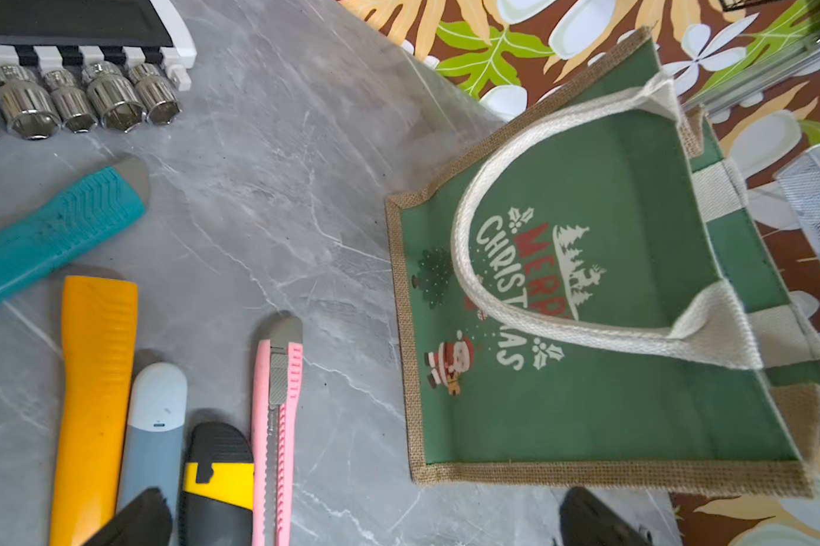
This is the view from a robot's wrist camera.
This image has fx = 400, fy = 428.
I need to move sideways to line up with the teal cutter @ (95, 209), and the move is 15.1 cm to the left.
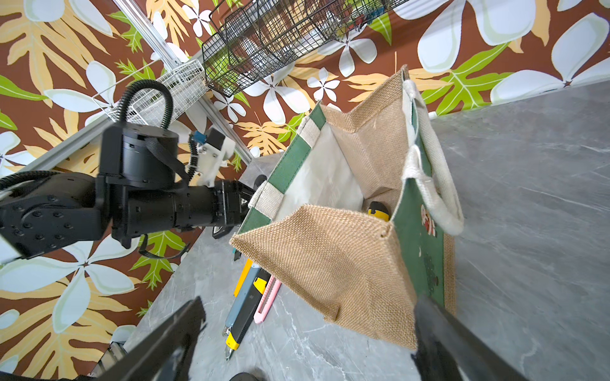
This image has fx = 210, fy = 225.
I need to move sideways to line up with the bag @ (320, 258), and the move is 1.7 cm to the right.
